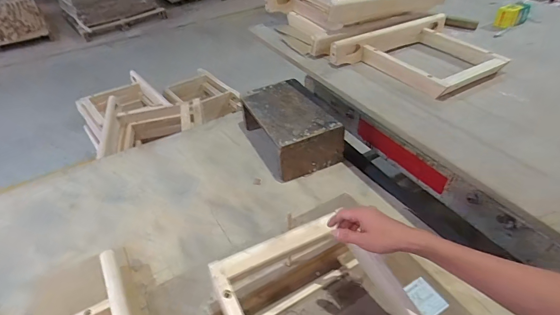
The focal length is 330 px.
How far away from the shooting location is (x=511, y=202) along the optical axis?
597 millimetres

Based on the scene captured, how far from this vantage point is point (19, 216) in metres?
0.917

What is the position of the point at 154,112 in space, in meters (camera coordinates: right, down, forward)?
(-0.519, -0.187, 1.380)

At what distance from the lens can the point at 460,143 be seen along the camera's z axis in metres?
0.708

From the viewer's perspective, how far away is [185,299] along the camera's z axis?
0.713 m

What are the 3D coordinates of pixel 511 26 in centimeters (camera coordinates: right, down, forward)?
(89.5, -50.5, 129.7)

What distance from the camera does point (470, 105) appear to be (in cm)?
85.5

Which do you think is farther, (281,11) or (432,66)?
(281,11)

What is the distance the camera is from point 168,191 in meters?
0.977

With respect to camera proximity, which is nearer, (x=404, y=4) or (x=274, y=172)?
(x=274, y=172)

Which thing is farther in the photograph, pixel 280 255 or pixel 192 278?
pixel 192 278

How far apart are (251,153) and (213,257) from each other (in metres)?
0.401

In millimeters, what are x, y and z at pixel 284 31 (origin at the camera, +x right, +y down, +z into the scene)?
(16, -457, 1214)

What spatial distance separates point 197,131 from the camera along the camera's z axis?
3.928 feet

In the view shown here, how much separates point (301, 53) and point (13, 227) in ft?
3.175

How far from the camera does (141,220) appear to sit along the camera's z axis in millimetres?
898

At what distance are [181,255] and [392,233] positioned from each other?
1.723ft

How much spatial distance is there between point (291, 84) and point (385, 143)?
0.366m

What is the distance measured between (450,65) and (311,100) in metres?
0.440

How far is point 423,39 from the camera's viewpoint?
1.136 metres

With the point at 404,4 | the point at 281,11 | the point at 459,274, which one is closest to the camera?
the point at 459,274

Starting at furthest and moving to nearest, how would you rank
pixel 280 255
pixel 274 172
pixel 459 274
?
1. pixel 274 172
2. pixel 280 255
3. pixel 459 274

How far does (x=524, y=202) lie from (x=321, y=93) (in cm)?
78.1
